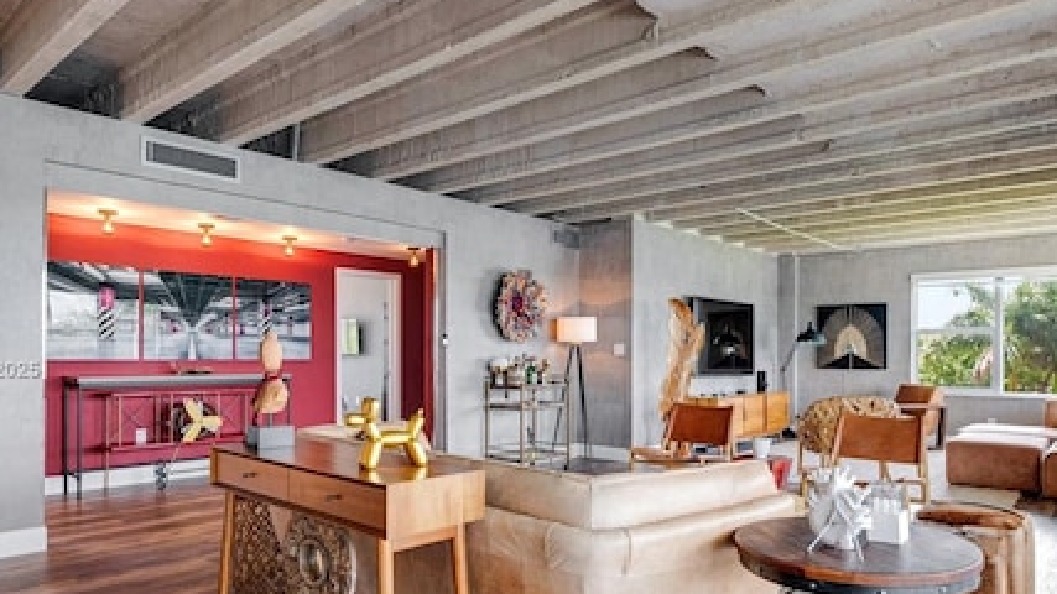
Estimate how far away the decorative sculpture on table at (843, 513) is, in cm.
200.8
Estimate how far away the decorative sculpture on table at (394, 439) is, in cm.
220.5
